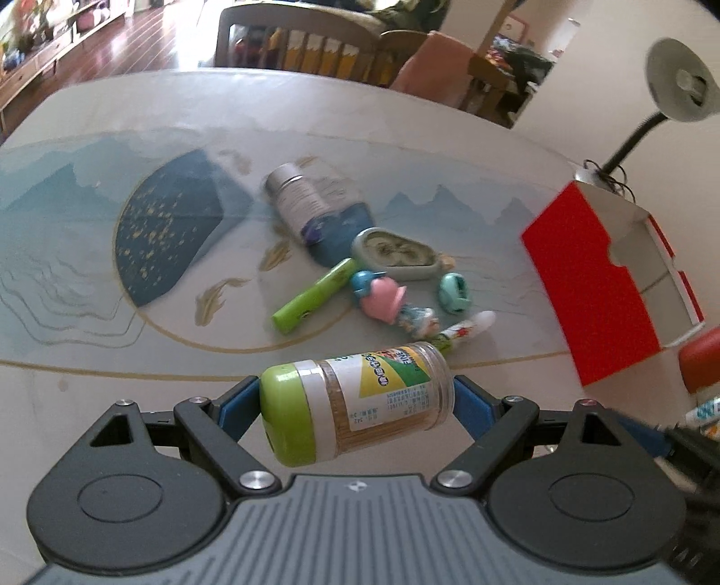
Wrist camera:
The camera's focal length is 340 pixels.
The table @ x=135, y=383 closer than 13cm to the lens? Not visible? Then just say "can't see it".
no

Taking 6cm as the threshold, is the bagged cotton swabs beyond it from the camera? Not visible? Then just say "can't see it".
can't see it

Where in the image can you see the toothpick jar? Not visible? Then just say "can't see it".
x=356, y=405

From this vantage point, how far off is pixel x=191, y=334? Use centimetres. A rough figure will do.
22cm

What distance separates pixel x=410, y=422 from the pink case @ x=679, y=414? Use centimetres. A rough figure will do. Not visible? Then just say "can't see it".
can't see it

